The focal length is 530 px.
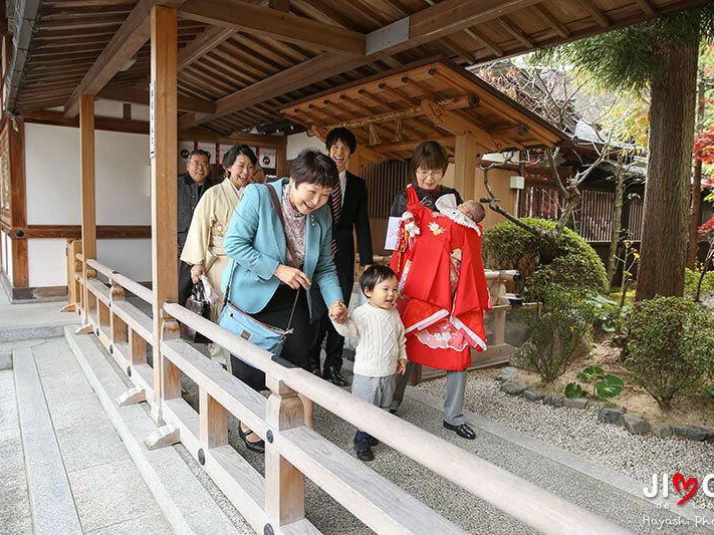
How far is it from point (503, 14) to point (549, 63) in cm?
371

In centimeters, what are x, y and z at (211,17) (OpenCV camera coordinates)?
(-104, -178, 383)

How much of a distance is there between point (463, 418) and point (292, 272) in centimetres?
202

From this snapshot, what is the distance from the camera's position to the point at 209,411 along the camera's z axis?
3.30 metres

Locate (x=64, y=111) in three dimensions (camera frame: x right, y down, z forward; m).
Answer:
(-4.61, -2.46, 8.55)

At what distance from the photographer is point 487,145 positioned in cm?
518

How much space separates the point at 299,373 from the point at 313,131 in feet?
16.0

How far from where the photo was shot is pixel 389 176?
8465mm

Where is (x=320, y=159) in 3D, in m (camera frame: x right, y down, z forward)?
(-0.20, -0.60, 2.97)

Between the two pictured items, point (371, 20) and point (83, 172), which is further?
point (83, 172)

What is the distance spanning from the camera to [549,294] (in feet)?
18.9

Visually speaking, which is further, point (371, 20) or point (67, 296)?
point (67, 296)

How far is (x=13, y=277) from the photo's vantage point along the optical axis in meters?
8.77

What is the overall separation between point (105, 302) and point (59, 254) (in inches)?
151

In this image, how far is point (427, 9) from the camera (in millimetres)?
4098

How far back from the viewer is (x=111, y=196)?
9357 millimetres

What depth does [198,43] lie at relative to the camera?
576 centimetres

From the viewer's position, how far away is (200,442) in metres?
3.42

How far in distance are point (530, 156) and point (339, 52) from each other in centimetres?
768

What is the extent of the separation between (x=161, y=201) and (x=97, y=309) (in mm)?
3554

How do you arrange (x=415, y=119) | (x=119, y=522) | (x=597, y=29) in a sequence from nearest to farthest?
(x=119, y=522) < (x=597, y=29) < (x=415, y=119)

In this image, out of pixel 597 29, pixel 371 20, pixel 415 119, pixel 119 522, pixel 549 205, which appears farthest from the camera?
pixel 549 205

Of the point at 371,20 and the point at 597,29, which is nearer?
the point at 597,29
